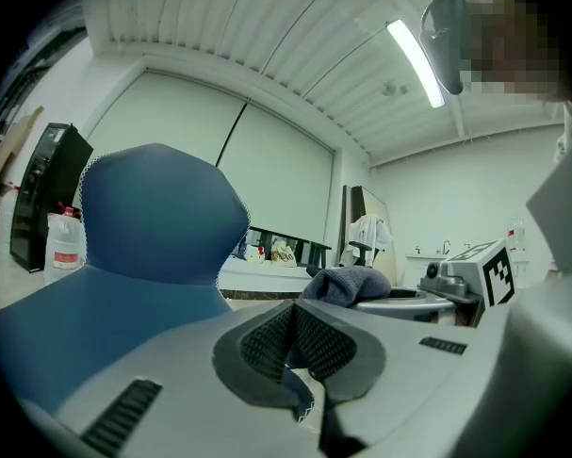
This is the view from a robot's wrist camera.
**Guess how far pixel (210, 177) is from the lens.**
Looks like 39 centimetres.

**In terms of depth, which comes first from the camera: pixel (351, 264) or pixel (260, 109)?**
Pixel (351, 264) is in front.

**Please give distance of pixel (347, 112) from pixel (351, 264).**
It comes to 240 centimetres.

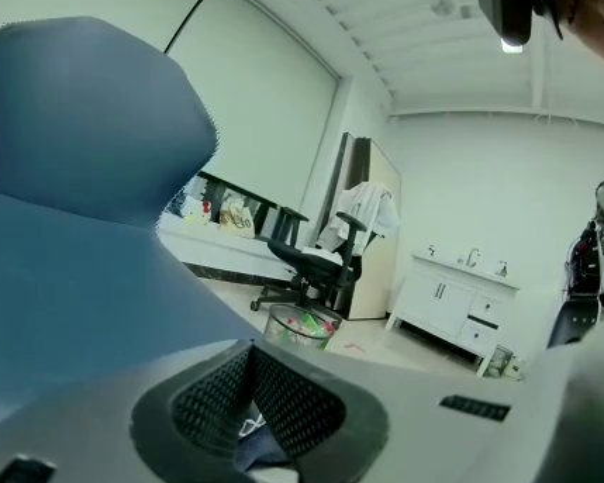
**Guess how far pixel (349, 144) is from the lens.**
Looks like 223 centimetres.

**In terms of depth, which comes first from the camera: pixel (325, 137) or pixel (127, 148)?**
Pixel (127, 148) is in front.

**Please give distance of pixel (383, 93) from pixel (349, 144).**
It comes to 127 centimetres.

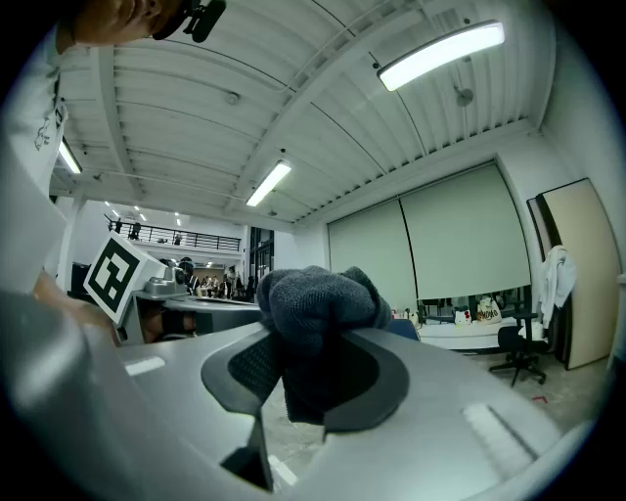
**Guess how far pixel (341, 250) is from the lens.**
Looks like 326 centimetres.

**In terms of depth, which comes first from the camera: pixel (427, 332) or pixel (424, 212)?**
Pixel (427, 332) is in front.

**Please give distance of pixel (424, 212) from pixel (242, 218).**
It comes to 371 centimetres.

